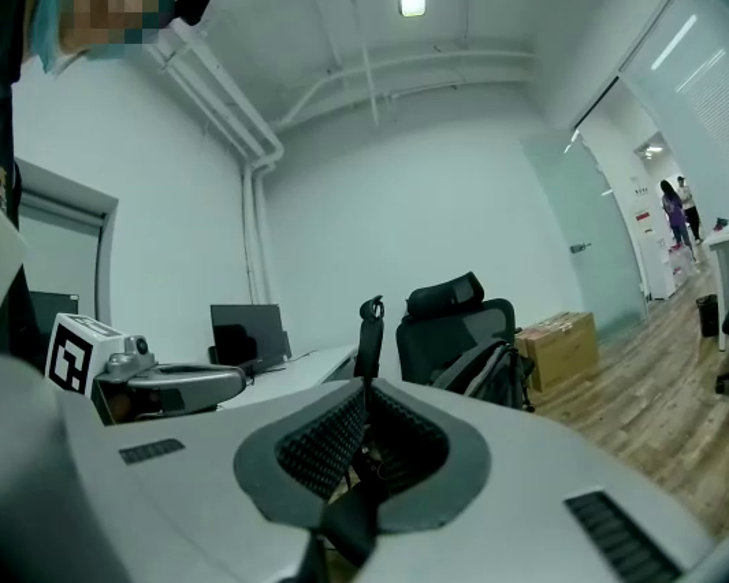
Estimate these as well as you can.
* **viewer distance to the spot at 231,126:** 4.4 ft
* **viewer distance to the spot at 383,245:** 6.2 ft
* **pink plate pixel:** Not in the image
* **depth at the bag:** 1.1 ft
